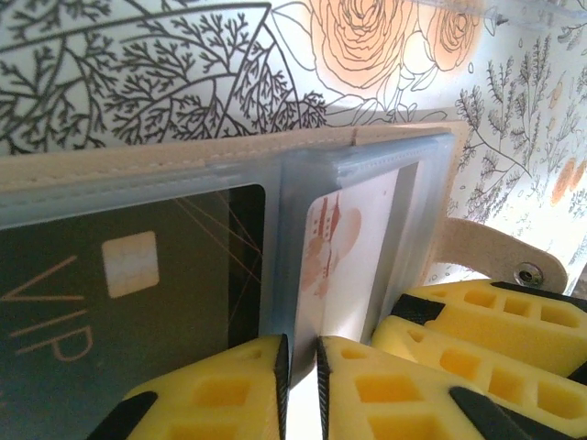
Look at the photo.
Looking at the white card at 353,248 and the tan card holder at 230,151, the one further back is the white card.
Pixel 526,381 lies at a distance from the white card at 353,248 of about 57 mm.
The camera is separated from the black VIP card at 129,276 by 61 mm.
